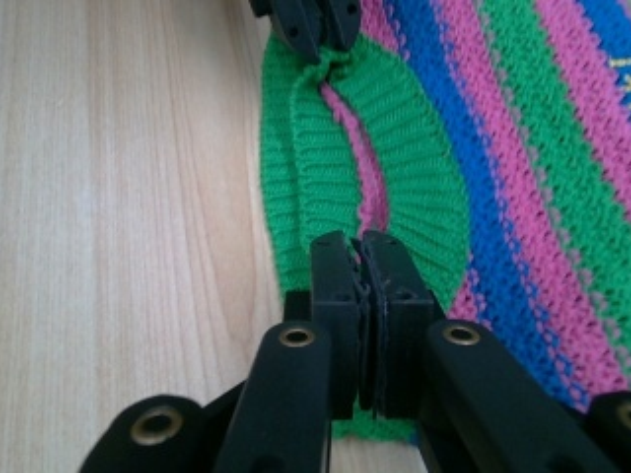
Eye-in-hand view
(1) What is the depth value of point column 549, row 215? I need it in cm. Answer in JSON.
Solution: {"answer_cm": 12.5}
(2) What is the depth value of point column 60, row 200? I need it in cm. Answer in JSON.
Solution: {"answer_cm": 13.5}
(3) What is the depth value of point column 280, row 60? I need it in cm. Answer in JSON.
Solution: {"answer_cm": 15.9}
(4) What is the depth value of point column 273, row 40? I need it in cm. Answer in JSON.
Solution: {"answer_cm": 16.5}
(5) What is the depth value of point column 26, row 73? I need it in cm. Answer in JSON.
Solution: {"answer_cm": 15.5}
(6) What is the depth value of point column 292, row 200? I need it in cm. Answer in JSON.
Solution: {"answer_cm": 12.2}
